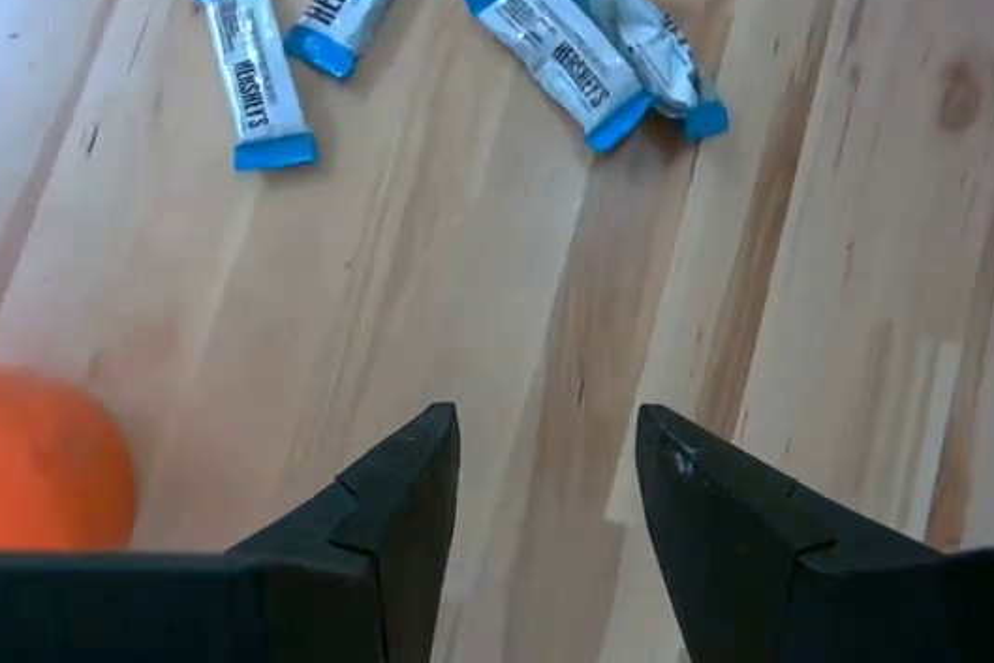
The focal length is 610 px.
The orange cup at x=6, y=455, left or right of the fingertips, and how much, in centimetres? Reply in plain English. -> It's 14.9 centimetres to the left.
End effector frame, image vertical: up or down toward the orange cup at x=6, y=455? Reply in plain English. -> I'd say down.
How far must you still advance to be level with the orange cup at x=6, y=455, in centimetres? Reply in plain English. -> 5.1 centimetres or so.
